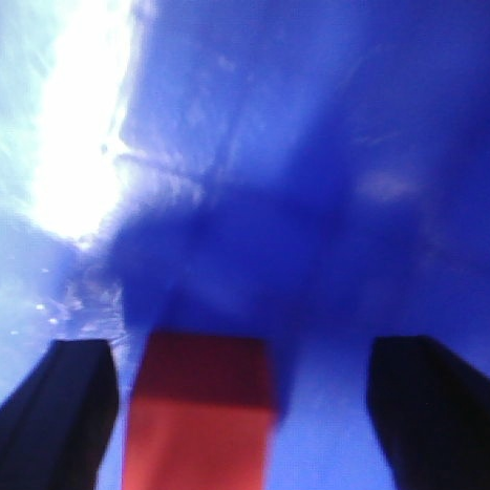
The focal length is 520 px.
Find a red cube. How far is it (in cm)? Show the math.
Position in the image: (199, 414)
Edge pixels: (128, 414), (272, 429)
Size in pixels = √((272 − 128)² + (429 − 414)²) = 145 px
Real size ≈ 3.3 cm
Depth = focal length × real size / size in pixels = 520 × 3.3 / 145 = 11.8 cm
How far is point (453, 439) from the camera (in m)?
0.077
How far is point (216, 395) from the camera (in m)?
0.124
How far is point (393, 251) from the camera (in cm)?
15.8
